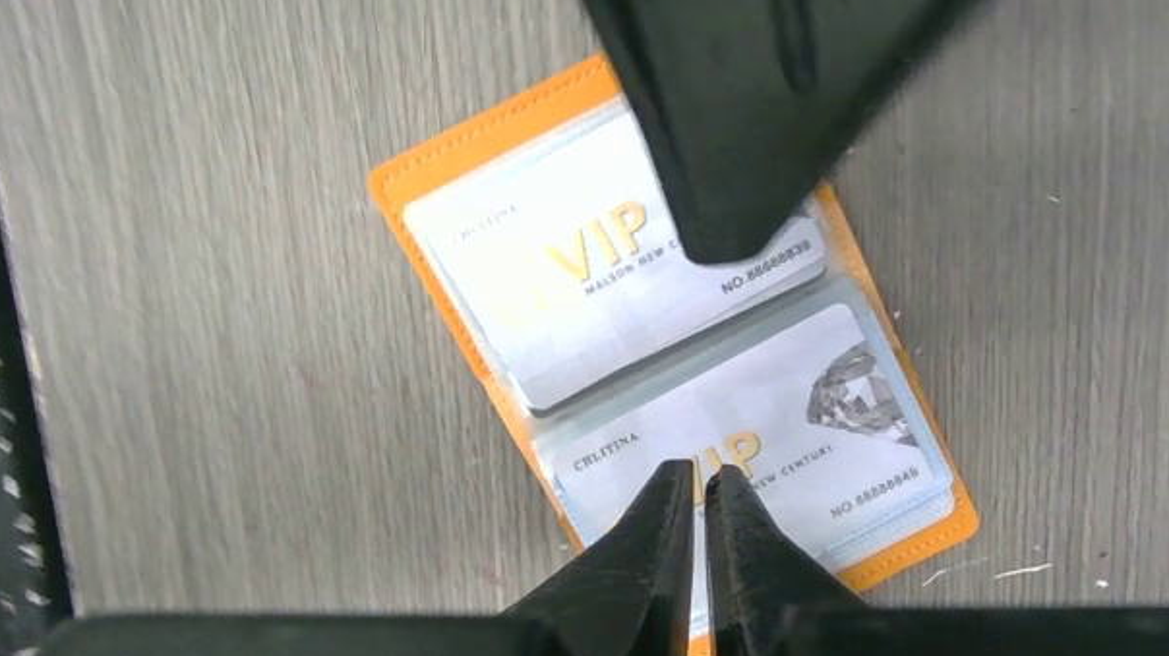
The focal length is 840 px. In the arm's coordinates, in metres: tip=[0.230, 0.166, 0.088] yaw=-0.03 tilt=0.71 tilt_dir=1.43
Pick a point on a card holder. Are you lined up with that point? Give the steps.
Card holder: pixel (736, 360)
Spot straight below the gripper: (674, 412)
Offset right in the image ≈ 0.016 m
Offset up in the image ≈ 0.012 m
Image right, in the arm's axes = (cos(yaw), sin(yaw)) = (cos(-0.03), sin(-0.03)) = (1.000, -0.030)
Image up, in the arm's axes = (-sin(yaw), cos(yaw)) = (0.030, 1.000)
Move = offset right × image right + offset up × image up = 0.016 × (1.000, -0.030) + 0.012 × (0.030, 1.000) = (0.016, 0.012) m
Goal = tip + move = (0.230, 0.166) + (0.016, 0.012) = (0.246, 0.178) m
Distance to move = √(0.016² + 0.012²) = 0.02000 m
Lined up (within 0.02 m)? 0.02000 ≥ 0.02, so no
